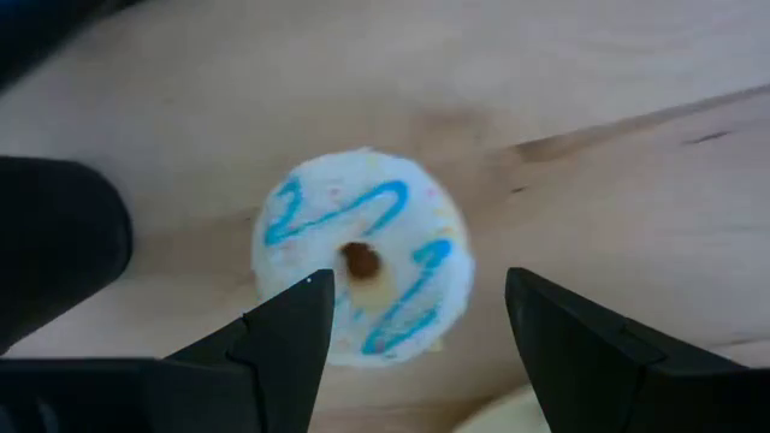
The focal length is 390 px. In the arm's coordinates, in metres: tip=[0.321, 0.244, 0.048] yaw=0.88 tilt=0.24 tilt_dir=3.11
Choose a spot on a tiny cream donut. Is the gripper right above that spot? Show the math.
Tiny cream donut: pixel (359, 218)
Going straight down, the gripper lands at: (427, 267)
Gap right in the image ≈ -0.023 m
Gap up in the image ≈ 0.016 m
Image right, in the arm's axes = (cos(yaw), sin(yaw)) = (cos(0.88), sin(0.88)) = (0.637, 0.771)
Image up, in the arm's axes = (-sin(yaw), cos(yaw)) = (-0.771, 0.637)
Move = gap right × image right + gap up × image up = -0.023 × (0.637, 0.771) + 0.016 × (-0.771, 0.637) = (-0.027, -0.008) m
Goal = tip + move = (0.321, 0.244) + (-0.027, -0.008) = (0.294, 0.236) m
Distance to move = √((-0.027)² + (-0.008)²) = 0.028 m
Lined up (within 0.02 m)? 0.028 ≥ 0.02, so no
